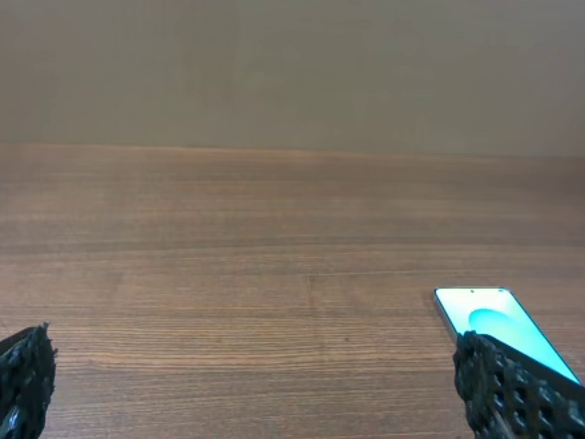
Query: Is the gripper more to the left than the phone is? (yes/no)
Result: Yes
Query: Tell me the along-axis distance from the gripper's tips to the phone. Use mm.
Result: About 206 mm
